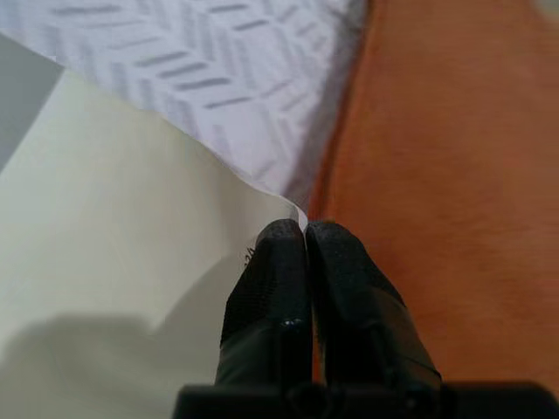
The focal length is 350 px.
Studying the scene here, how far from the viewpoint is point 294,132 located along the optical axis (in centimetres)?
24.2

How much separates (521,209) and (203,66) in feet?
0.63

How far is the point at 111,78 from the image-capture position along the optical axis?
189mm

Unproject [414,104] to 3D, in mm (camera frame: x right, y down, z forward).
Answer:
(71, -54, 185)

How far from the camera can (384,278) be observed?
7.2cm

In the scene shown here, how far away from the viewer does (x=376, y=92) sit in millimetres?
192

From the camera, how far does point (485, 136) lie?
7.17 inches

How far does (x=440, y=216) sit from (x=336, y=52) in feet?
0.59

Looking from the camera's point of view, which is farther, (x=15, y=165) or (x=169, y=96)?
(x=169, y=96)

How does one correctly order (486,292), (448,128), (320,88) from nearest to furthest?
(486,292)
(448,128)
(320,88)

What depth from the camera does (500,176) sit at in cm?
17.4

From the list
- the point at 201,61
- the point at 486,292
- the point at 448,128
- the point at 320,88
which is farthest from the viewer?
the point at 320,88

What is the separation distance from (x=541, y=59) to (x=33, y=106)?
296 millimetres

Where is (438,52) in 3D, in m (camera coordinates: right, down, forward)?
(0.092, -0.089, 0.203)

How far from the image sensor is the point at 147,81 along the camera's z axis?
19.9cm

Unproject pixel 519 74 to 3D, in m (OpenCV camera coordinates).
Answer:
(0.145, -0.080, 0.213)

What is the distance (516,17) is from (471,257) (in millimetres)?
192

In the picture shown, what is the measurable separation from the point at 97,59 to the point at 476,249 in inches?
8.26

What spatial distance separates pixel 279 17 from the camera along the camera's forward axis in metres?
0.26

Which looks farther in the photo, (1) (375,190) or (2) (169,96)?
(2) (169,96)

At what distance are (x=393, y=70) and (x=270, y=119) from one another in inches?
3.20

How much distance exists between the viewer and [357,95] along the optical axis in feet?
0.64
